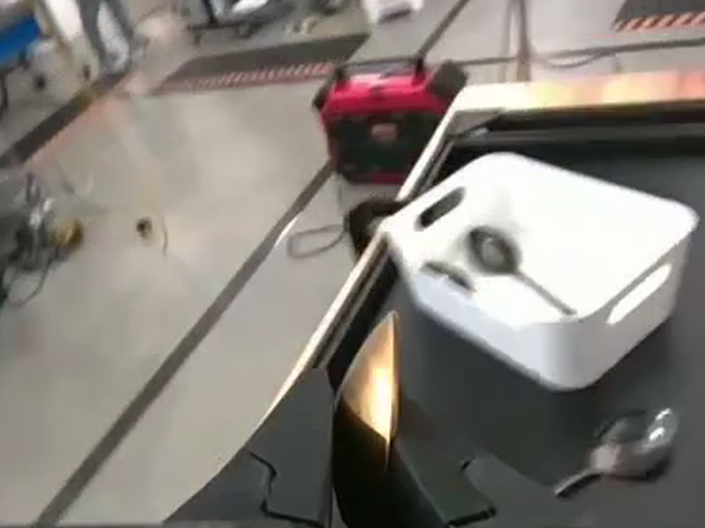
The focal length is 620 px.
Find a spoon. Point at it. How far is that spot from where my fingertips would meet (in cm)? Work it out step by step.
Where the fingertips would meet: at (343, 398), depth: about 11.0 cm
Spoon: at (629, 454), depth: about 37.5 cm
Ahead = object depth - fingertip depth = 37.5 - 11.0 = 26.5 cm
Right of the fingertips: about 20.1 cm
Down from the fingertips: about 8.2 cm
Straight-line distance = sqrt(ahead^2 + right^2 + down^2) = sqrt(26.5^2 + 20.1^2 + 8.2^2) = 34.3 cm
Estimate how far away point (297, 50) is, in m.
3.713
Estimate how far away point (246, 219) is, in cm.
246.3
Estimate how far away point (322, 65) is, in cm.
339.2
